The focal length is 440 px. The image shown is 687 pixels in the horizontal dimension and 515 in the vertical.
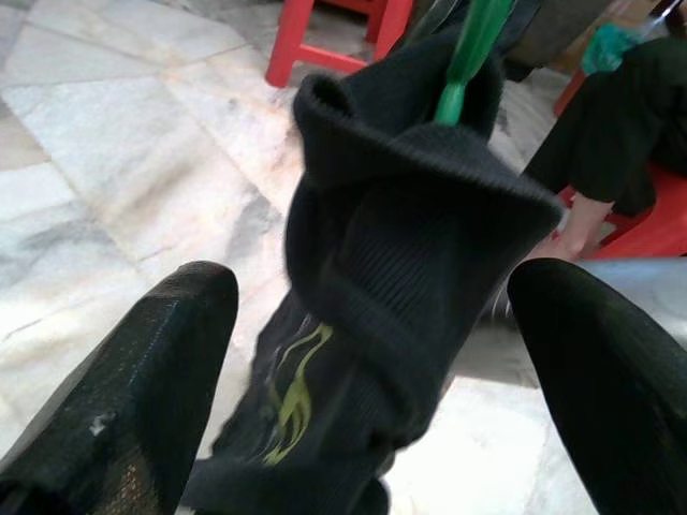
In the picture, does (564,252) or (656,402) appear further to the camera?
(564,252)

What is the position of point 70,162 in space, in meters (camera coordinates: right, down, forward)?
(-0.587, -0.203, 0.918)

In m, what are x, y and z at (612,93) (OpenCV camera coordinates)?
(0.511, -0.319, 0.840)

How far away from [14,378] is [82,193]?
37.7 centimetres

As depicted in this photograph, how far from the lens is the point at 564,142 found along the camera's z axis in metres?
0.931

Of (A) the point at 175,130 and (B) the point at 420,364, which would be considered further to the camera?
(A) the point at 175,130

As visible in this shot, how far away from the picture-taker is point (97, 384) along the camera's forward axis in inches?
2.29

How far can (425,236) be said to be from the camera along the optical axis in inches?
3.32

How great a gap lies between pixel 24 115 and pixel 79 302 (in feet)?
1.555

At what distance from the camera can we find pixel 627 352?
0.067m

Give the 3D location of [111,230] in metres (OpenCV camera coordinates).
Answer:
(-0.473, -0.057, 0.869)

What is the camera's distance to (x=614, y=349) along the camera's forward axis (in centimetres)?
6.9

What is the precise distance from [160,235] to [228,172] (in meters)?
0.226

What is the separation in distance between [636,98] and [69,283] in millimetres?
1109

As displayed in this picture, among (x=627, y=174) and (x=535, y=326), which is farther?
(x=627, y=174)

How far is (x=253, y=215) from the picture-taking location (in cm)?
99.5

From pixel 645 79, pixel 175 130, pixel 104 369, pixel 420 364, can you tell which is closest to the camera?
pixel 104 369

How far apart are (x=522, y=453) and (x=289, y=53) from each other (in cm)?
108.7

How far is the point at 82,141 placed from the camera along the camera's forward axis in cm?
95.1

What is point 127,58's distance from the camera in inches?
43.57

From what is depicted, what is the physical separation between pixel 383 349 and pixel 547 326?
0.034 metres

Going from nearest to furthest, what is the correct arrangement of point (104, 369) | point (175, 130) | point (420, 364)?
1. point (104, 369)
2. point (420, 364)
3. point (175, 130)

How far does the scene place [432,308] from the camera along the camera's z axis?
0.286 ft
